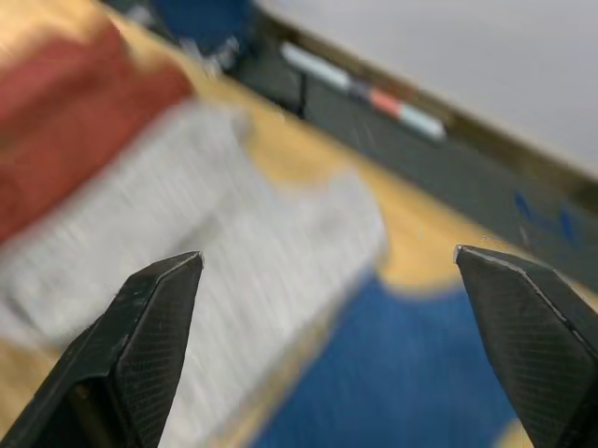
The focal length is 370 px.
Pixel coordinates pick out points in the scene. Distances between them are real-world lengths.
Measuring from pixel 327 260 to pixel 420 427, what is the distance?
0.094 metres

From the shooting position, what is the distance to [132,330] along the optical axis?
0.209ft

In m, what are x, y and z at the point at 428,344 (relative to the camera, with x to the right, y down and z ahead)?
(0.066, 0.063, 0.184)

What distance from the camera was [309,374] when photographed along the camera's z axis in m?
0.181

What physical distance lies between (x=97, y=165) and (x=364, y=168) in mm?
174

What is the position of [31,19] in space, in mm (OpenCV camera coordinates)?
(-245, -184, 330)

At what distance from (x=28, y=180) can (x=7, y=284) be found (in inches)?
2.55

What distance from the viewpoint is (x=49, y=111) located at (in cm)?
27.1

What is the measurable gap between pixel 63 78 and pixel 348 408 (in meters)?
0.312

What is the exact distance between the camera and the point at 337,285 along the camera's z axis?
0.666 feet

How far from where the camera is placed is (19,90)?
0.278 metres

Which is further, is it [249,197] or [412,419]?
[249,197]

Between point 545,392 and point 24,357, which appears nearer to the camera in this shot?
point 545,392

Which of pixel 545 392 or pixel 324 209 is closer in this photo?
pixel 545 392

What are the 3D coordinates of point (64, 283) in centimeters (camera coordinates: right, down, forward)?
(-13.4, 3.6, 20.6)

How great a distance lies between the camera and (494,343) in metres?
0.086

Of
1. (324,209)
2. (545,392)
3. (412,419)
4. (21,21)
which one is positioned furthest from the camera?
(21,21)

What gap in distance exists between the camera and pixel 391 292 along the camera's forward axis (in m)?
0.199

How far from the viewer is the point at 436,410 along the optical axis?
0.554 ft

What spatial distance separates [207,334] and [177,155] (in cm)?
12.4

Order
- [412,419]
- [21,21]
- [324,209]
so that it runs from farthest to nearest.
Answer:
[21,21] > [324,209] > [412,419]

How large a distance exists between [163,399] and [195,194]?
6.74 inches

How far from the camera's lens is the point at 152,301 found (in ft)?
0.233
